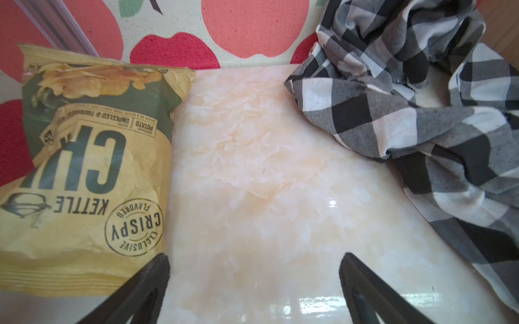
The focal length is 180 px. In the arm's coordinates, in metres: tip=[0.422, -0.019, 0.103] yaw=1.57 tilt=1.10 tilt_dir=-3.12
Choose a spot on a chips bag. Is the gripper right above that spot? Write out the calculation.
Chips bag: pixel (82, 213)
Going straight down, the gripper lands at: (260, 278)
Offset right in the picture: about -0.141 m
Offset up in the picture: about 0.037 m
Picture right, in the arm's axes = (cos(yaw), sin(yaw)) = (cos(1.57), sin(1.57)) = (0.001, 1.000)
Picture up, in the arm's axes = (-sin(yaw), cos(yaw)) = (-1.000, 0.001)
Move = offset right * picture right + offset up * picture up = -0.141 * (0.001, 1.000) + 0.037 * (-1.000, 0.001) = (-0.037, -0.141) m
Goal = tip + move = (0.422, -0.019) + (-0.037, -0.141) = (0.385, -0.160) m
Distance to move = sqrt((-0.037)^2 + (-0.141)^2) = 0.146 m
Lined up (within 0.02 m)? 0.146 >= 0.02, so no
